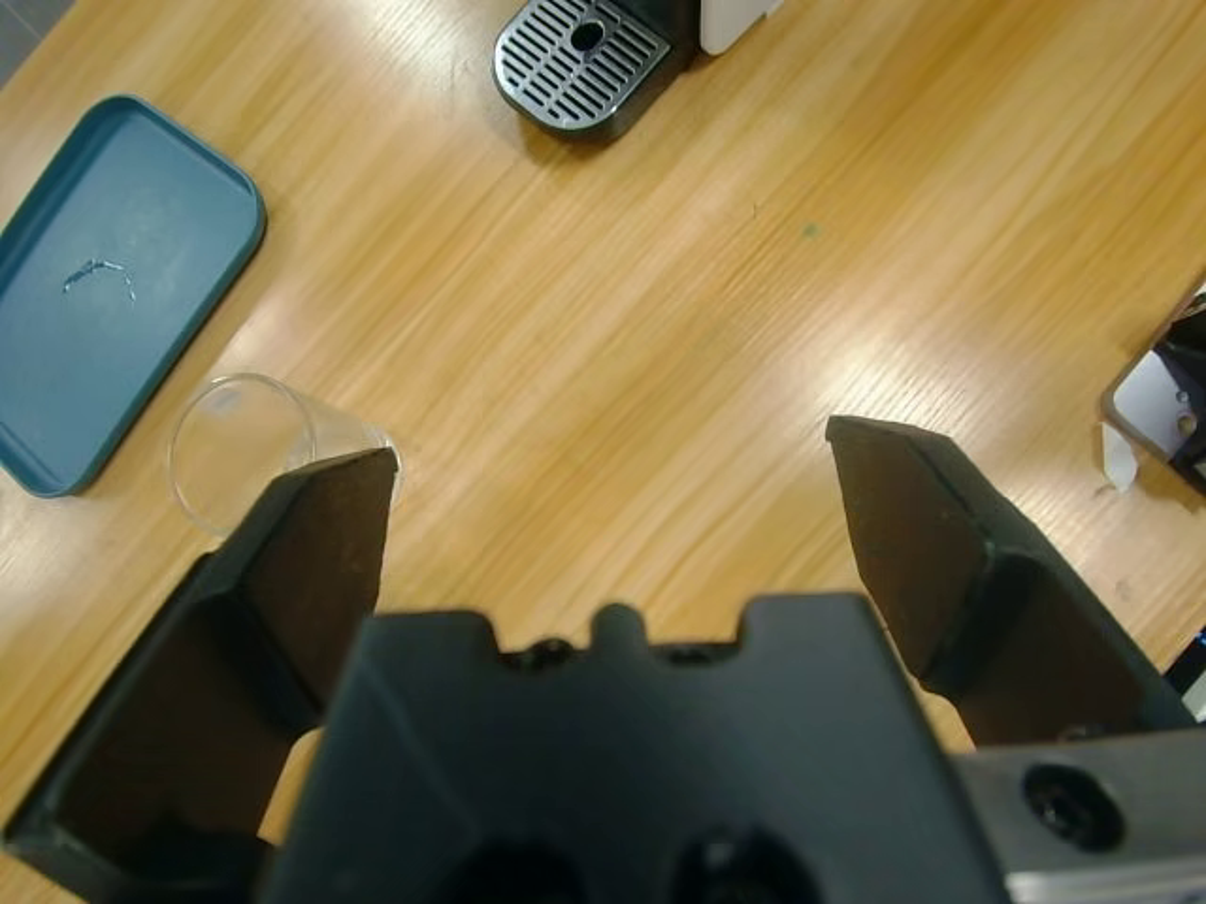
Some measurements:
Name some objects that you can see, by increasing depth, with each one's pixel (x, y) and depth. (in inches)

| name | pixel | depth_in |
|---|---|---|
| black metal device | [268, 741] | 3.2 |
| clear glass cup | [244, 432] | 10.8 |
| black metal device | [575, 68] | 11.8 |
| blue plastic tray | [136, 228] | 13.9 |

